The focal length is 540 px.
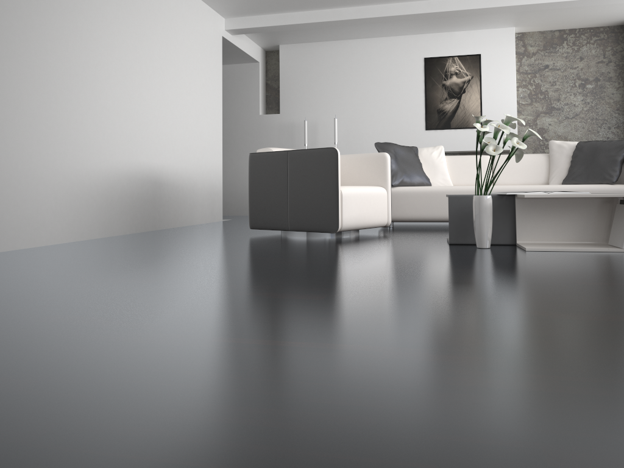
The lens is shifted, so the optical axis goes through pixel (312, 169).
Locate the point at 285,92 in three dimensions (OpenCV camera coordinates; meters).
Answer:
(-0.39, -1.13, 7.83)

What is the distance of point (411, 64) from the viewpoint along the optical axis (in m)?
7.42

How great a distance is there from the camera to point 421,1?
6.10 m

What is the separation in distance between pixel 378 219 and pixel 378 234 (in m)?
0.13

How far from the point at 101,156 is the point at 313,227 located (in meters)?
1.76

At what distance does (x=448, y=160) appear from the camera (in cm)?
551

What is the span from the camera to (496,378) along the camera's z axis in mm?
980

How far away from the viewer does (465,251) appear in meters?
2.99

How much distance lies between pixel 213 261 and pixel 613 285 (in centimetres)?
174

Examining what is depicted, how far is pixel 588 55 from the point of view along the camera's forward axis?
23.5ft

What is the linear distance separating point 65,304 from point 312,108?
6246 mm

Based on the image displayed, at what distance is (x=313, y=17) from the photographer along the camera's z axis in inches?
252

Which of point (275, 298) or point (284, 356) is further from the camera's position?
point (275, 298)

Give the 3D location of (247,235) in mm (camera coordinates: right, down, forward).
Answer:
(-517, 525, 4273)

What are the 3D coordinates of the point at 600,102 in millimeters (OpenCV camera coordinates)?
(3818, -886, 7099)

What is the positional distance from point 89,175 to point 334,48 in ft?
14.8

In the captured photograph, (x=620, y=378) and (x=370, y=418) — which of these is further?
(x=620, y=378)

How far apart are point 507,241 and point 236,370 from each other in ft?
8.73

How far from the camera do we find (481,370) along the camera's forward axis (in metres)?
1.03

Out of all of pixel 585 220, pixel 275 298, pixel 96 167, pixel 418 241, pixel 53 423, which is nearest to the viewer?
pixel 53 423

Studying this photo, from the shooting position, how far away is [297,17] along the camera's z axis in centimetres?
644

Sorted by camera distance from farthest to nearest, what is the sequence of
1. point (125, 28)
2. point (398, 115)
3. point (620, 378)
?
1. point (398, 115)
2. point (125, 28)
3. point (620, 378)

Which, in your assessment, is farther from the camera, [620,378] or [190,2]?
[190,2]
